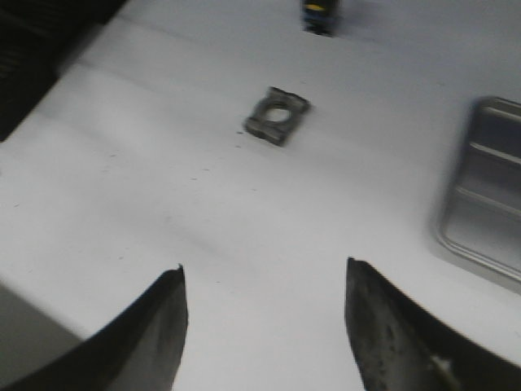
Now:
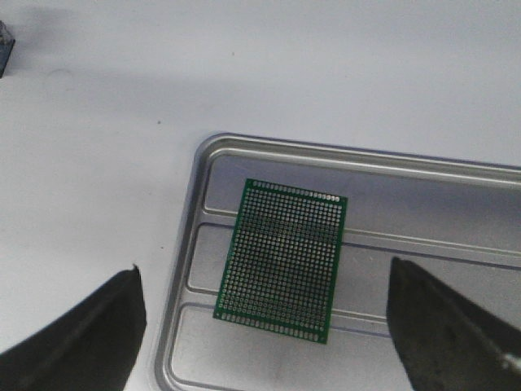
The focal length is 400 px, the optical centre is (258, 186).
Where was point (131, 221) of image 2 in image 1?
[416, 140]
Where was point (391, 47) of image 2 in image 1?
out of view
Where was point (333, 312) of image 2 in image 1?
out of view
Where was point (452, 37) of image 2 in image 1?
out of view
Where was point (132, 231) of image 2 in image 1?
[416, 147]
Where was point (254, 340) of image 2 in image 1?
[506, 232]
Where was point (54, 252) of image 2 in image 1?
[361, 148]
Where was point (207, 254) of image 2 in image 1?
[474, 172]
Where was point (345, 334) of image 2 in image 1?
out of view
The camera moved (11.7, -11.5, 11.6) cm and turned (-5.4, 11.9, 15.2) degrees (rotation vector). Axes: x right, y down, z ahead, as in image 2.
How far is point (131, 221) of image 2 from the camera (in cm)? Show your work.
In image 1: (416, 140)
Lens distortion: small
With the camera's turn undone = (416, 140) rotated by (5.4, -11.9, -15.2) degrees = (307, 77)
Disparity in x = 307 - 131 = 176 px
Pixels from centre = 307 - 258 = 49 px
Depth = (focal length * move right - pixels from centre * move ahead) / disparity = (400 * 11.7 - 49 * 11.6) / 176 = (4680 - 568.4) / 176 = 4111.6 / 176 = 23.4 cm
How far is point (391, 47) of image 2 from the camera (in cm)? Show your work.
In image 1: out of view, so can't triangulate
Estimated depth ~ 27.2 cm
